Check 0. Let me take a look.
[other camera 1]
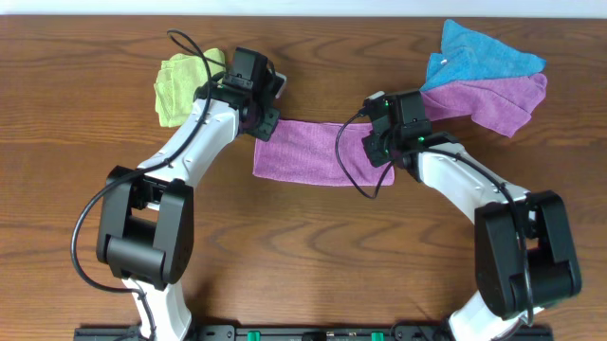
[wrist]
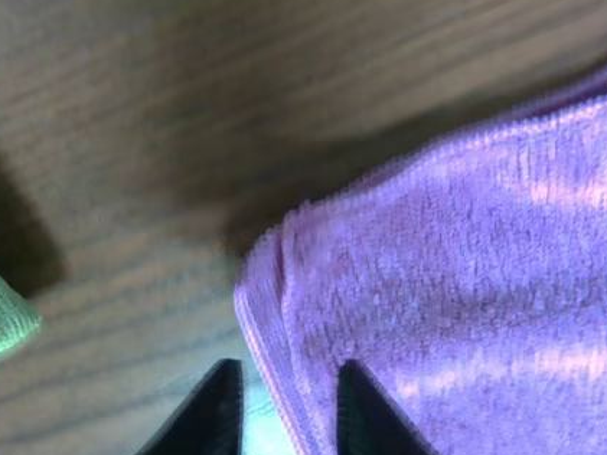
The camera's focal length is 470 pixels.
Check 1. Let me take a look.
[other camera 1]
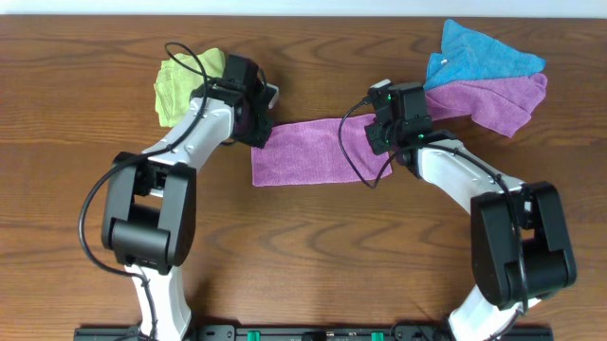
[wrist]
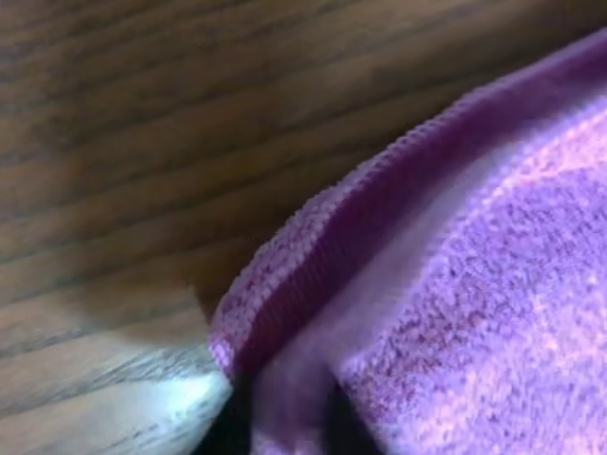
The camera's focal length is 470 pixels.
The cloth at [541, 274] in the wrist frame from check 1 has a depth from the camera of 11.7 centimetres.
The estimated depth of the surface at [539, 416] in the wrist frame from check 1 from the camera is 12.5 centimetres.
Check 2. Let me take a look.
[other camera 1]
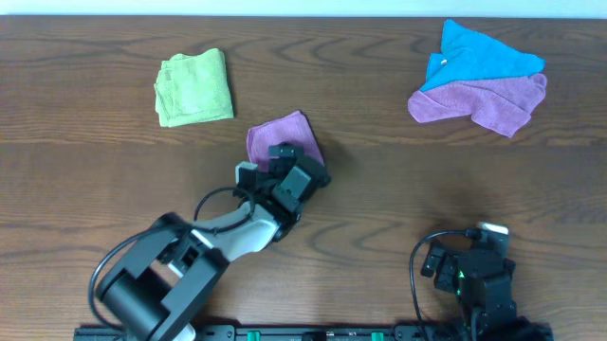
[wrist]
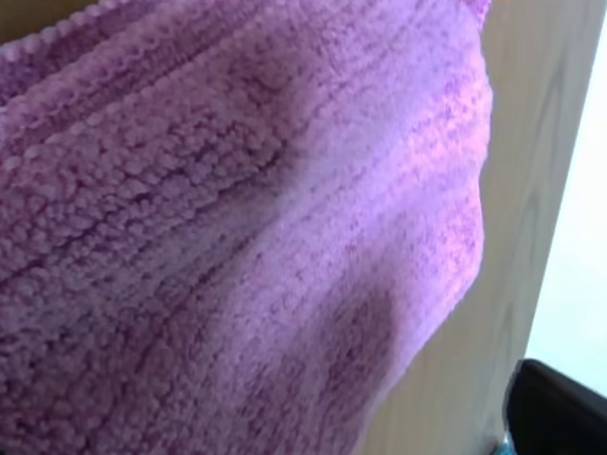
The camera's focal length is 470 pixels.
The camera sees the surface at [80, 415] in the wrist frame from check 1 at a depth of 12.0 centimetres.
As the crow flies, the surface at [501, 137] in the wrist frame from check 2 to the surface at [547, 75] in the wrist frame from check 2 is 7.1 centimetres.
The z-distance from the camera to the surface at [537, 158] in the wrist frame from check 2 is 32.4 centimetres.
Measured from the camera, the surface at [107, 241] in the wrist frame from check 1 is 11.3 centimetres away.
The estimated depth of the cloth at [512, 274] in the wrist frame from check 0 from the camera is 15.9 centimetres.
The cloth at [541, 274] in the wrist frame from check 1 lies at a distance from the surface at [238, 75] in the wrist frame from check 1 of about 8.8 centimetres.
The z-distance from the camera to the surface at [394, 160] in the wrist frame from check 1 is 10.8 centimetres.
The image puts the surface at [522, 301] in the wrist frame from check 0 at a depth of 16.0 centimetres.
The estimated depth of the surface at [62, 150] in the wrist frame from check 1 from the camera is 10.8 centimetres.
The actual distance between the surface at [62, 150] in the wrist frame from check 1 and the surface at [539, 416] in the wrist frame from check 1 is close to 13.7 centimetres.
